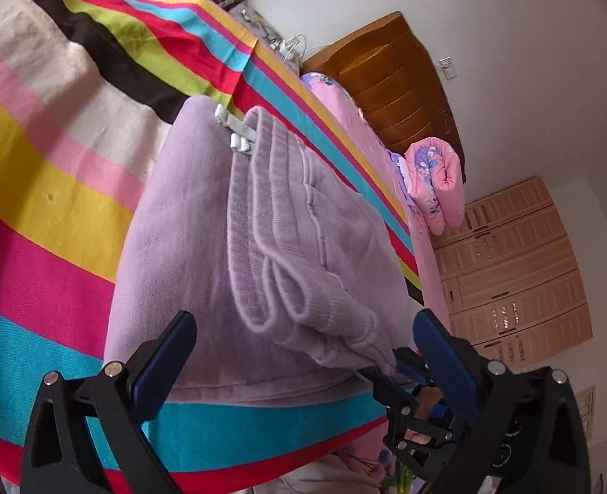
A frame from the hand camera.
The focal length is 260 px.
Could you estimate how much farther the point at x=465, y=80 is from the camera than the point seen at x=273, y=198 in metres? A rough figure will do. Digits only.
1.2

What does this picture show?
A folded light purple garment lies on a brightly striped cloth in a bedroom, with dark gripper jaws in front of it.

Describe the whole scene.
A tilted view of a bedroom shows a folded lilac garment on a cloth with multicoloured stripes, with black and dark blue gripper jaws at the bottom of the picture. Behind it are a bed with pink bedding and a brown wooden headboard. A light wooden cabinet with panelled doors stands against a pale wall on the right.

